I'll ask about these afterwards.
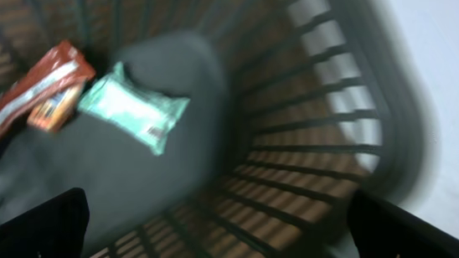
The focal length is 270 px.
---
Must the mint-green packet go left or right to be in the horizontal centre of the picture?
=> Right
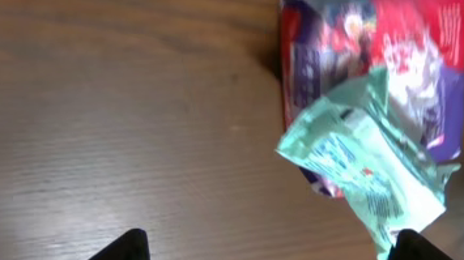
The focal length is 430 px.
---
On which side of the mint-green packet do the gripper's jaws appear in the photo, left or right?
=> Left
